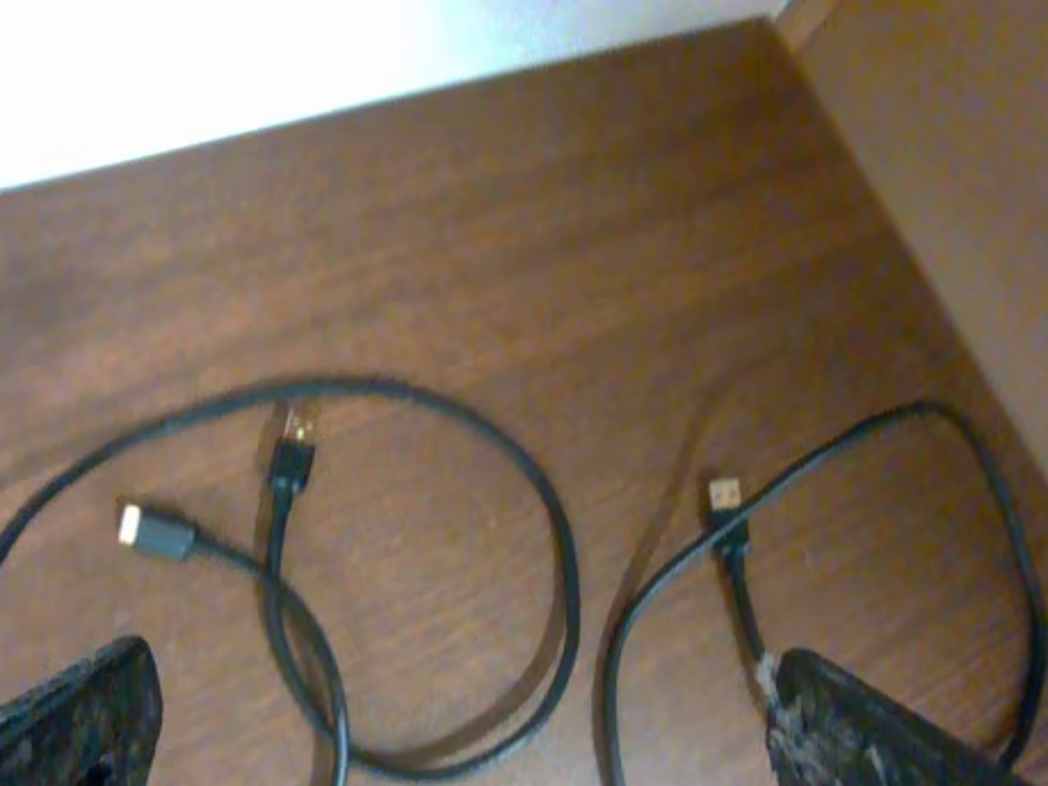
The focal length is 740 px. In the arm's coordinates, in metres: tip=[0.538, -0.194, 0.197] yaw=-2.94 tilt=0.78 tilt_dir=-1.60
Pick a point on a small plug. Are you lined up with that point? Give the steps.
Small plug: pixel (154, 533)
Where the gripper would land if lowered vertically: (353, 669)
Error right in the picture ≈ -0.076 m
Error up in the picture ≈ 0.046 m
Picture right, in the arm's axes = (cos(yaw), sin(yaw)) = (cos(-2.94), sin(-2.94)) = (-0.980, -0.200)
Picture up, in the arm's axes = (-sin(yaw), cos(yaw)) = (0.200, -0.980)
Move = error right · picture right + error up · picture up = -0.076 · (-0.980, -0.200) + 0.046 · (0.200, -0.980) = (0.084, -0.030) m
New position = tip + move = (0.538, -0.194) + (0.084, -0.030) = (0.622, -0.224) m
Length of the move = √(0.084² + (-0.030)²) = 0.089 m
Lined up (within 0.02 m)? 0.089 ≥ 0.02, so no
